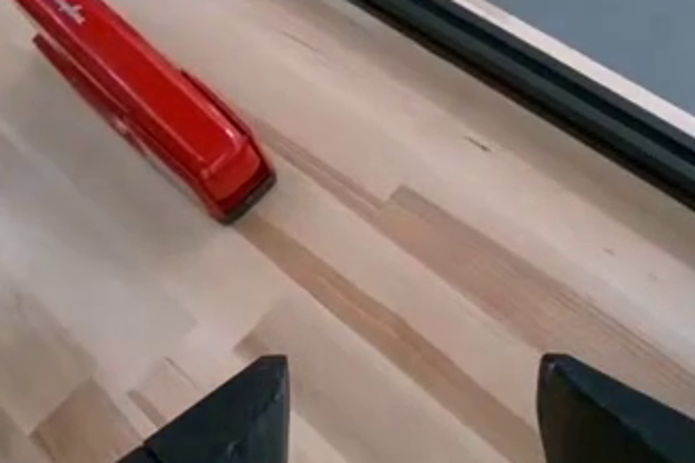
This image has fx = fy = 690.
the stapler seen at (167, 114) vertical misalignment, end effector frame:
Up: 1 centimetre
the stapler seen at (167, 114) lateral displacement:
Left: 10 centimetres
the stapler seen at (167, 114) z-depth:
32 centimetres
